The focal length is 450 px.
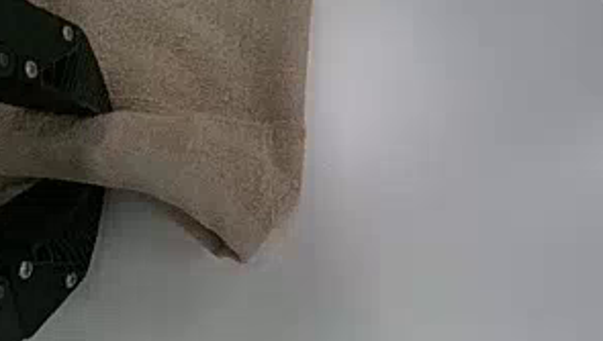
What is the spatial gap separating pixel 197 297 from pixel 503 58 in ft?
1.051

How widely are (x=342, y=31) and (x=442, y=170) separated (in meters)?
0.115

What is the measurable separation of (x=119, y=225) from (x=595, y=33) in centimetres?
50.6

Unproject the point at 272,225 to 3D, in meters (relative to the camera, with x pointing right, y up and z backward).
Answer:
(-0.015, -0.027, -0.221)

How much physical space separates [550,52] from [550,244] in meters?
0.210

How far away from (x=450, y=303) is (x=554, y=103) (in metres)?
0.227

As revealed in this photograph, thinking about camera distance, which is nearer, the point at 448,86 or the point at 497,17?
the point at 448,86

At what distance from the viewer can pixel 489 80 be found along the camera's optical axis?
353mm

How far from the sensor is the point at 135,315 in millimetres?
171

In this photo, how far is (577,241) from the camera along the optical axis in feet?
1.001

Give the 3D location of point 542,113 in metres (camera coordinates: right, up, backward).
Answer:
(0.188, 0.045, -0.362)

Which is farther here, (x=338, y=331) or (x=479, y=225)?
(x=479, y=225)

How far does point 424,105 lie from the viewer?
306mm

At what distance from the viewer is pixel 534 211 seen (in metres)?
0.301

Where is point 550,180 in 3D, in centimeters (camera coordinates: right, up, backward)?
(17.3, -0.7, -32.5)

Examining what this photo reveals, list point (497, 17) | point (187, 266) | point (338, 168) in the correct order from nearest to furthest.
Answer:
1. point (187, 266)
2. point (338, 168)
3. point (497, 17)

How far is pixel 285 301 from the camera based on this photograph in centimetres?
20.1

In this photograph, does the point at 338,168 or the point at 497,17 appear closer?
the point at 338,168

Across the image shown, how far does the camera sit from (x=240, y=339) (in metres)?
0.184

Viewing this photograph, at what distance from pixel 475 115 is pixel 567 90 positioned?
0.129m

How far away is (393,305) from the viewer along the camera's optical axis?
0.224 meters

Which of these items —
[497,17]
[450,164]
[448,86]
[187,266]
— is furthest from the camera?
[497,17]

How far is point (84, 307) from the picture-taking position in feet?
0.538
